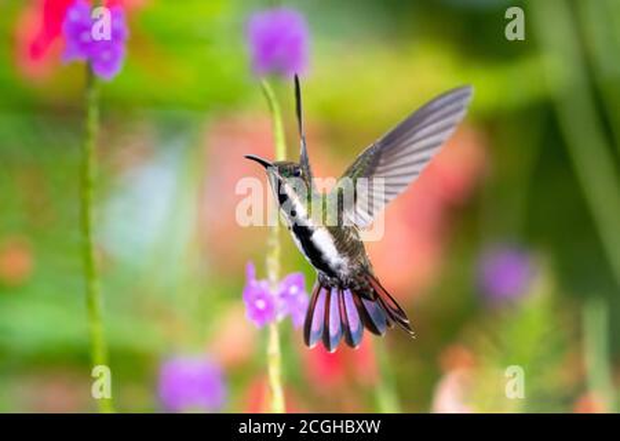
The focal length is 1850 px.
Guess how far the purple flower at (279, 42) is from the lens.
0.852 metres
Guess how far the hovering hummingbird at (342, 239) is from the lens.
0.698 metres
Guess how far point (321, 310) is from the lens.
0.693 metres
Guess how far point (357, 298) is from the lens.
0.695 metres
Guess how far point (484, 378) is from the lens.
0.875 metres
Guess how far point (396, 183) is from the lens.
0.734 metres
